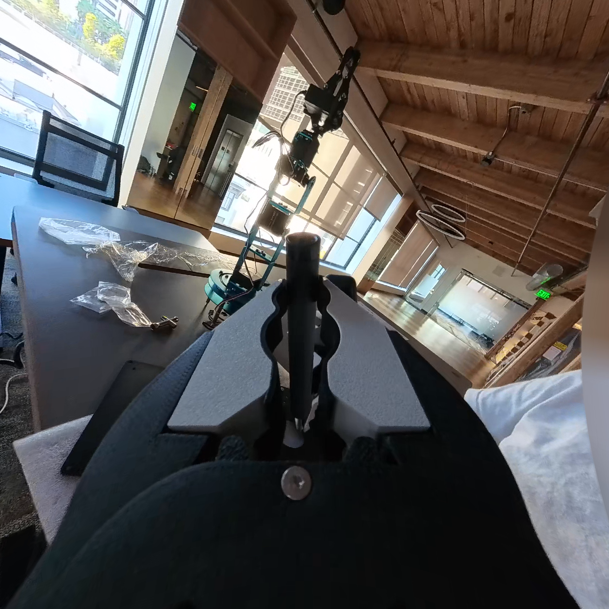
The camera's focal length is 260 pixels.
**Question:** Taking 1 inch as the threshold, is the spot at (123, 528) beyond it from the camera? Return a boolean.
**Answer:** True

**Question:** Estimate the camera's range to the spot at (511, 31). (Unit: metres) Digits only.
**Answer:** 2.268

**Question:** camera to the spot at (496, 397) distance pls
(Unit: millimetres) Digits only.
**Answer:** 361

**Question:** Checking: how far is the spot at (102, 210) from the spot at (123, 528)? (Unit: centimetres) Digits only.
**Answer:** 203.5

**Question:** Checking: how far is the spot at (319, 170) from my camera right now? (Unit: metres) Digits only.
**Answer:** 4.715

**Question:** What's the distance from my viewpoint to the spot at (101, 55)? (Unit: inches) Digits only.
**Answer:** 91.9

